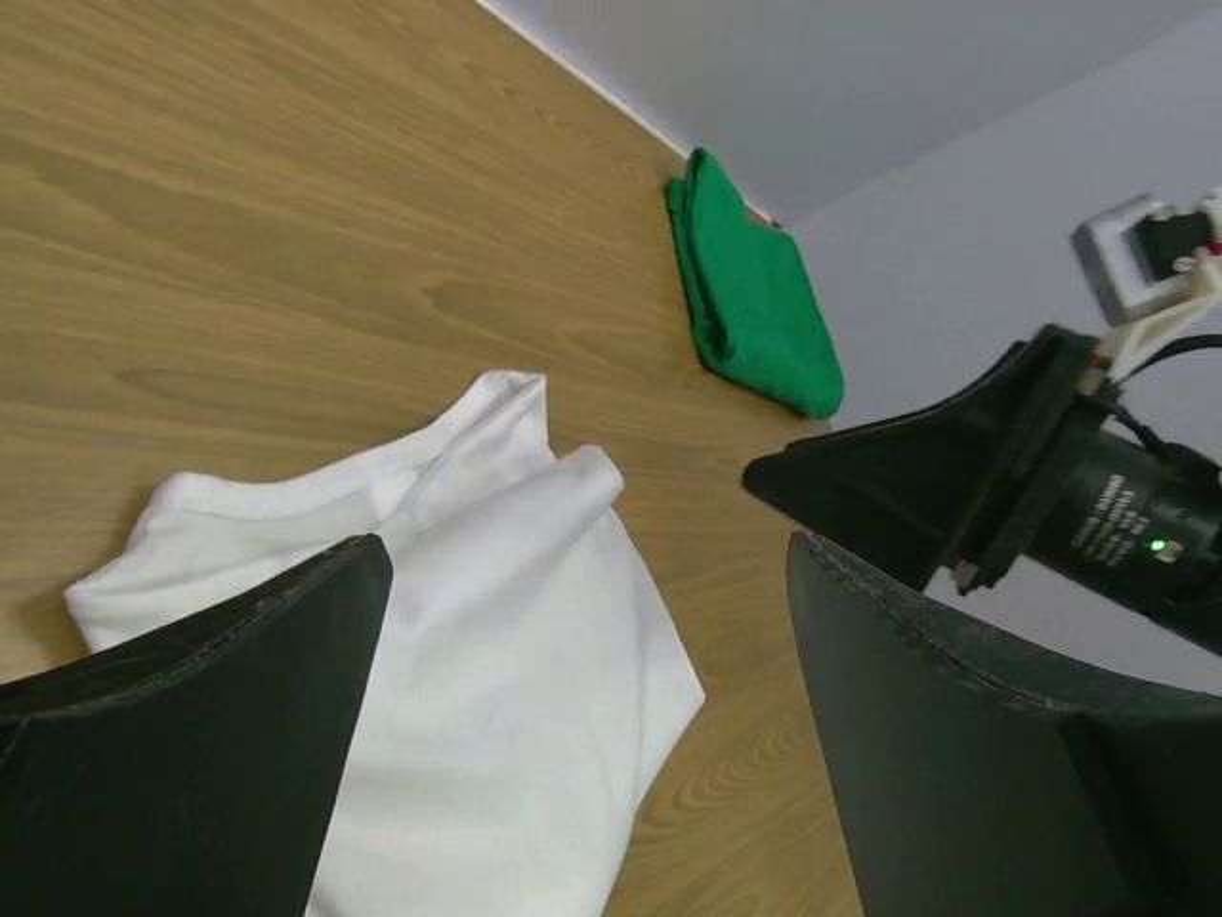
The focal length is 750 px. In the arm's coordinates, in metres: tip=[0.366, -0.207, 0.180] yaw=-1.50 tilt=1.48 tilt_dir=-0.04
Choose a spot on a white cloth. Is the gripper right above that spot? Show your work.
White cloth: at (531, 696)
Spot straight below the gripper: (205, 690)
Gap right in the image ≈ 0.108 m
Gap up in the image ≈ 0.012 m
Image right, in the arm's axes = (cos(yaw), sin(yaw)) = (cos(-1.50), sin(-1.50)) = (0.071, -0.997)
Image up, in the arm's axes = (-sin(yaw), cos(yaw)) = (0.997, 0.071)
Move = gap right * image right + gap up * image up = 0.108 * (0.071, -0.997) + 0.012 * (0.997, 0.071) = (0.020, -0.107) m
Goal = tip + move = (0.366, -0.207) + (0.020, -0.107) = (0.386, -0.314) m
Distance to move = sqrt(0.020^2 + (-0.107)^2) = 0.109 m
Lined up (within 0.02 m)? 0.109 >= 0.02, so no
